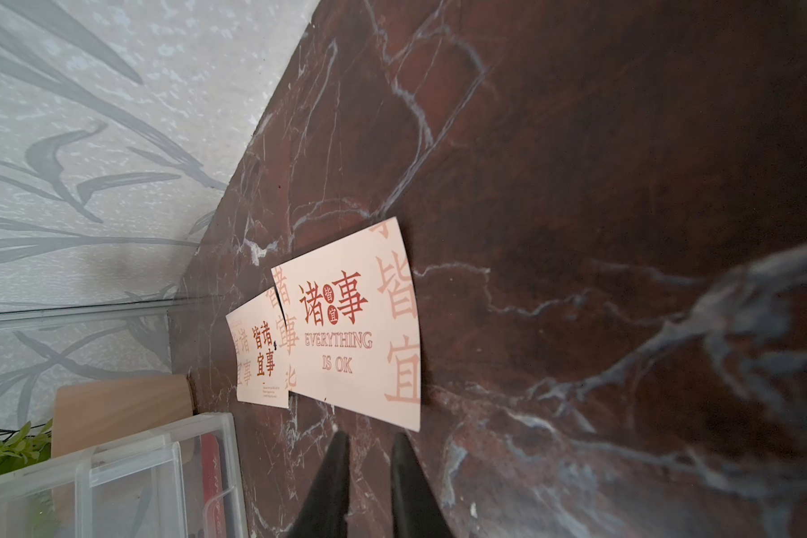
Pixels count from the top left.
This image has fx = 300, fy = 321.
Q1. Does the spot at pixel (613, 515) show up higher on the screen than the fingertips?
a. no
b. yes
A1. a. no

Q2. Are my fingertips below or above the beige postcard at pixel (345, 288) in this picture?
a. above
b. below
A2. b. below

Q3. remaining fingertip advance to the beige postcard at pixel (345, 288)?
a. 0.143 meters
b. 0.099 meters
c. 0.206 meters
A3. b. 0.099 meters

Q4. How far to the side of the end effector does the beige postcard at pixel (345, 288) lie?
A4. 0.015 meters left

